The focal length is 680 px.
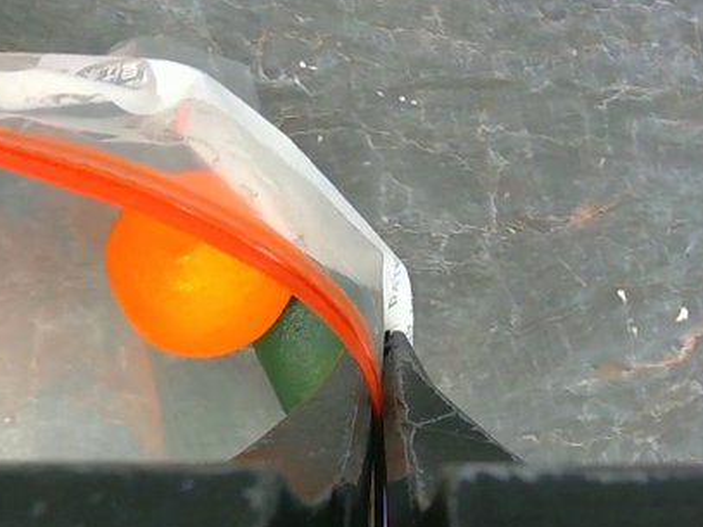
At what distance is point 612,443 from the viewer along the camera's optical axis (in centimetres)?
41.1

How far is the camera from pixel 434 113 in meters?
0.399

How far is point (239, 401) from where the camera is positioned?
36.4 cm

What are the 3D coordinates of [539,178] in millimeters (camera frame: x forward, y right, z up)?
(411, 116, 52)

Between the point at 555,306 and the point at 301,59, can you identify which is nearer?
the point at 301,59

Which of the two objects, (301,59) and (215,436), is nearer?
(215,436)

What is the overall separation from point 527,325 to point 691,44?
228 mm

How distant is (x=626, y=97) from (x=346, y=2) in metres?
0.191

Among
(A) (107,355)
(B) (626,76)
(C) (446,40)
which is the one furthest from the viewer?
(B) (626,76)

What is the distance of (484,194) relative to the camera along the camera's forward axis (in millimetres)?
403

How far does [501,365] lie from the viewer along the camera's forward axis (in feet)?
1.305

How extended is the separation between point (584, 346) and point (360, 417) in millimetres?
347

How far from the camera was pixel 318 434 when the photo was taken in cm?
9.0

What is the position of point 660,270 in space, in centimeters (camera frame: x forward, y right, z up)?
(42.6, 20.1, -0.4)

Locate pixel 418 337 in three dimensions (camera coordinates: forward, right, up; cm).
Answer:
(38.8, 3.9, -4.3)

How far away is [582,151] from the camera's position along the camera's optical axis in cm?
41.9

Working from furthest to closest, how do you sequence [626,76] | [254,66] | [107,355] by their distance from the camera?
[626,76] → [254,66] → [107,355]

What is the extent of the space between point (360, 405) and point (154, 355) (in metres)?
0.276

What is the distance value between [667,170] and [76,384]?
37.8 cm

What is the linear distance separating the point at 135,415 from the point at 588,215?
28.9 centimetres

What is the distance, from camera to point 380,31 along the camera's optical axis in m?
0.395

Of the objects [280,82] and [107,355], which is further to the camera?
[280,82]

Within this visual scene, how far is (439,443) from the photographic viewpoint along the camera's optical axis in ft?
0.281
